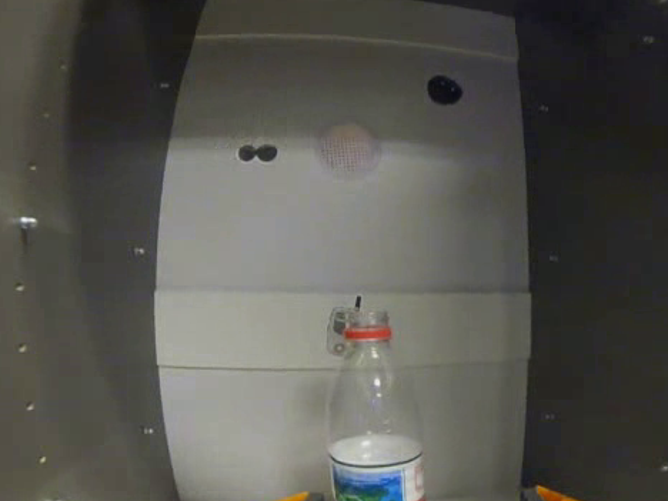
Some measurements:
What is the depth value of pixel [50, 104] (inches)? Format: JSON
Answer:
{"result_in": 7.6}
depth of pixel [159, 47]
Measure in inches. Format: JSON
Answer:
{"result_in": 13.3}
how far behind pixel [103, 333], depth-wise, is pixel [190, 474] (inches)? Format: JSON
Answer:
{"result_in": 3.9}
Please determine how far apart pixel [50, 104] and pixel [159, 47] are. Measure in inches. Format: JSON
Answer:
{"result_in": 7.1}
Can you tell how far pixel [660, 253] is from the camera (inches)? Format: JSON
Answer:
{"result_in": 9.0}
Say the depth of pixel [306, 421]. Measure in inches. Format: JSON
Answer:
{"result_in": 15.2}
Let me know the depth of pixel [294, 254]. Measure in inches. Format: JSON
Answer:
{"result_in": 15.9}
